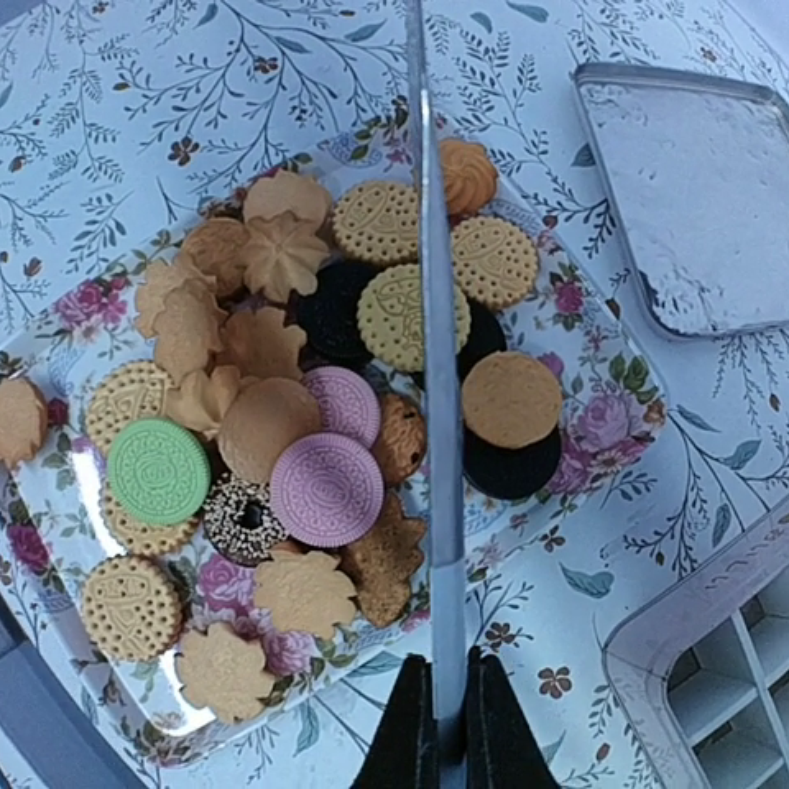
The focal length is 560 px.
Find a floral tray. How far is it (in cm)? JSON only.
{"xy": [566, 327], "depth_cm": 26.7}
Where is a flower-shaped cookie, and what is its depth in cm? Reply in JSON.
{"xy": [303, 587], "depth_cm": 20.6}
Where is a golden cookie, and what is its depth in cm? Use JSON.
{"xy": [512, 393], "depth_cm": 23.3}
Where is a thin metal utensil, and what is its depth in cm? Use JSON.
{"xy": [441, 475], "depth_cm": 7.7}
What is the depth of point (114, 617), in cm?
19.7
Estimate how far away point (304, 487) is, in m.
0.21
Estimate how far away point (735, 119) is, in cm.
32.4
